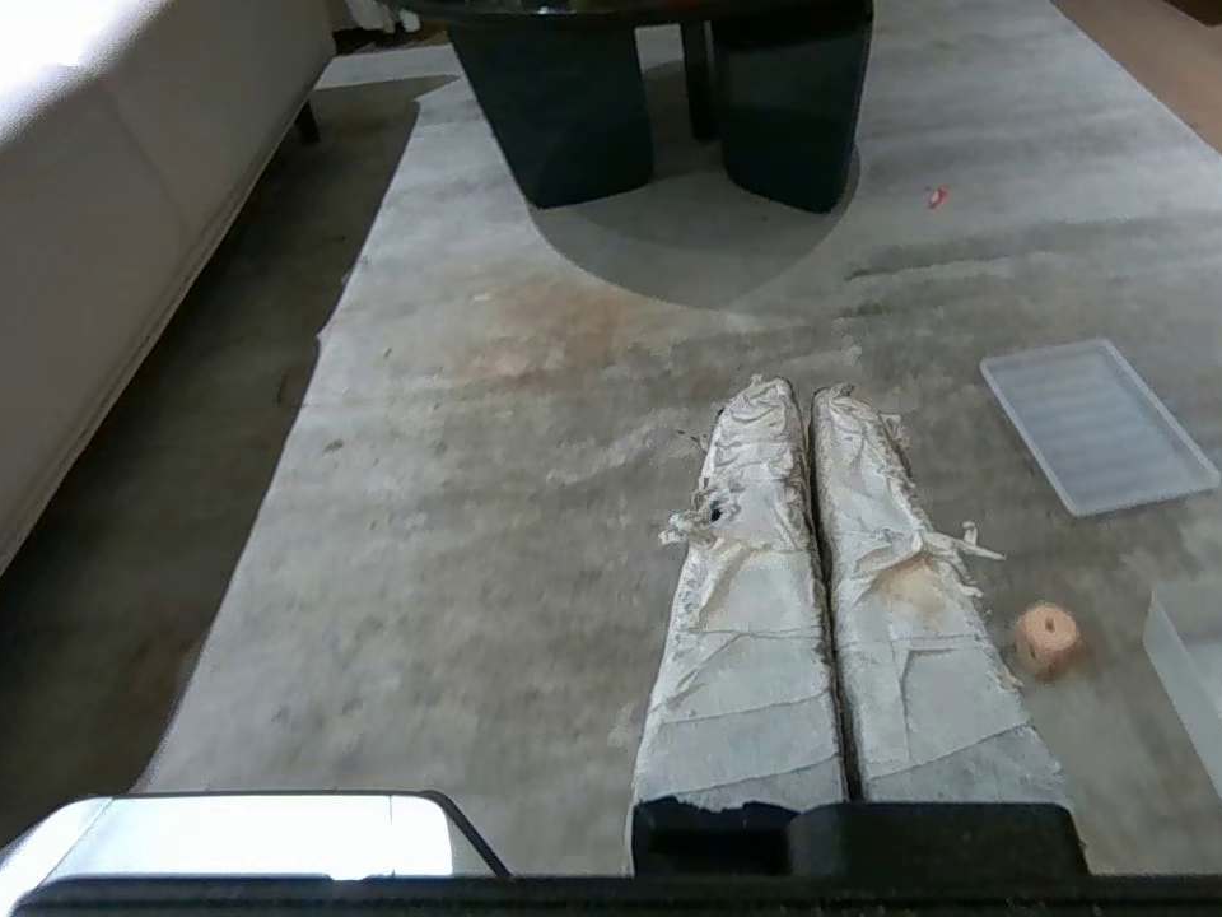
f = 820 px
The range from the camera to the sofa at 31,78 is 94.1 cm.
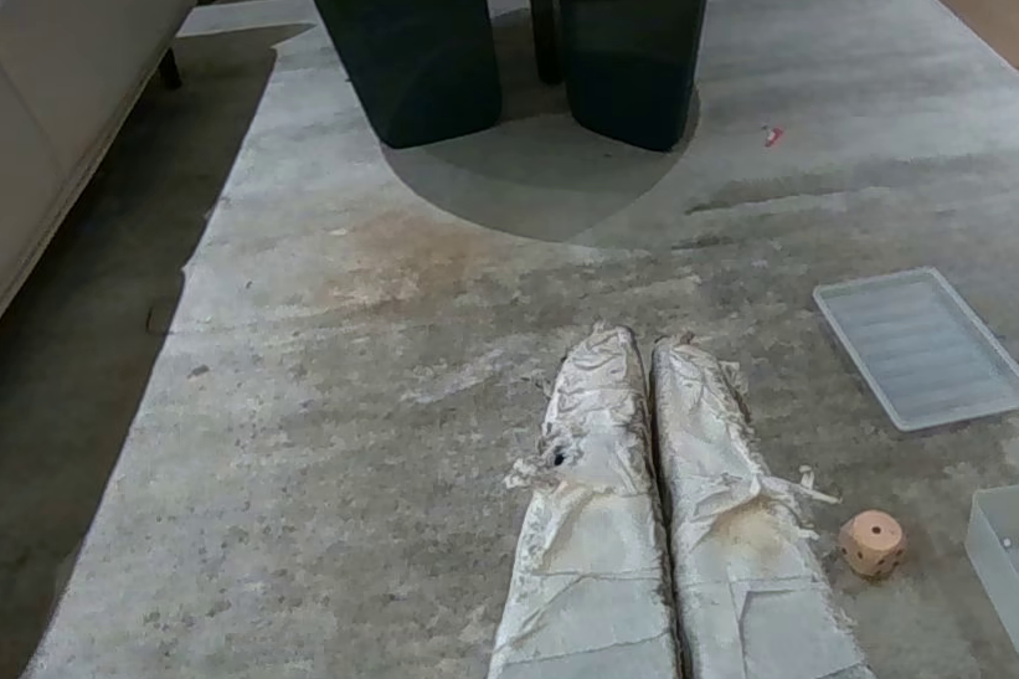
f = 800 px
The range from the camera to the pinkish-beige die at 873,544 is 79.0 cm.
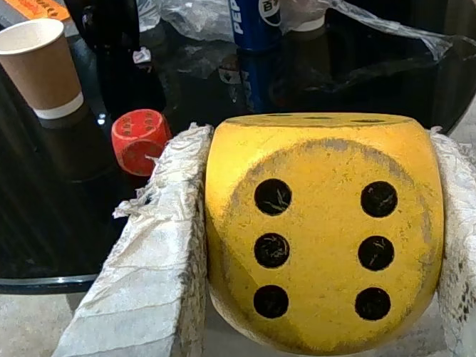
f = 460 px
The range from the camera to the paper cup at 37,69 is 50.1 cm.
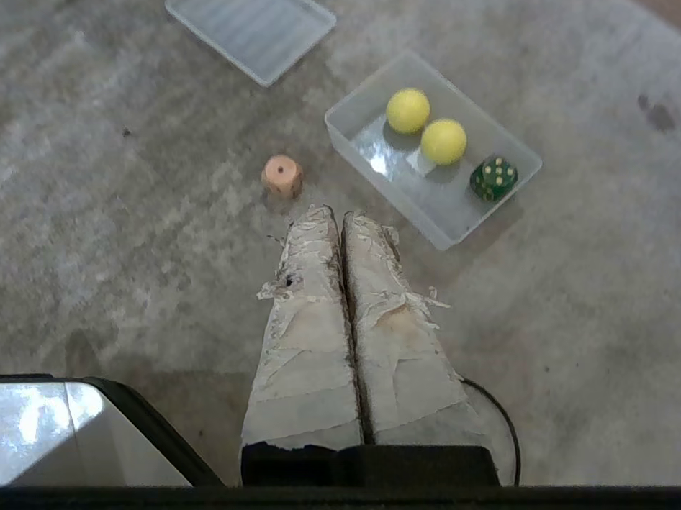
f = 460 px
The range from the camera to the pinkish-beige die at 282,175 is 69.1 cm.
